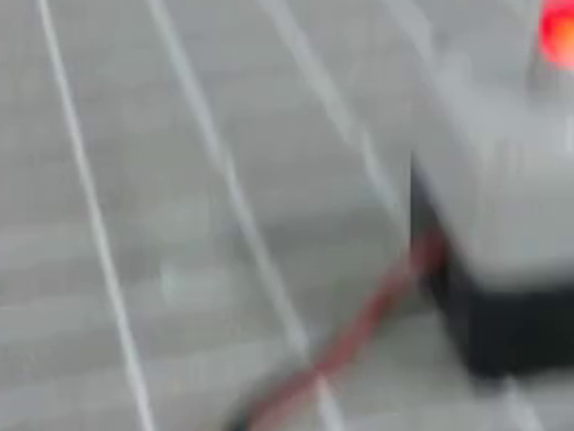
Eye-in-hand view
Give me the range from the camera to the spot at (14,418).
[a] 364 mm
[b] 234 mm
[c] 97 mm
[d] 150 mm
a

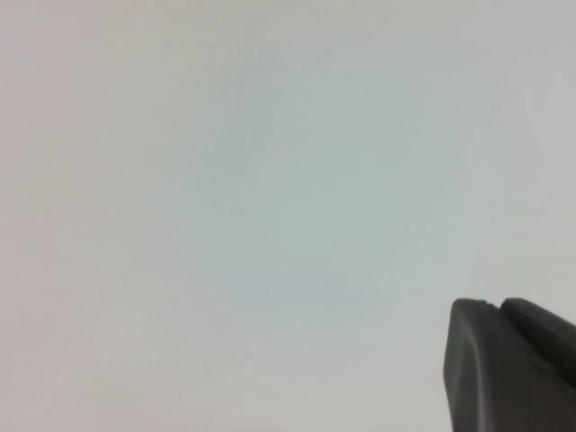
Give me the range from the camera to the spot at (112,148).
[a] 379 mm
[b] 640 mm
a

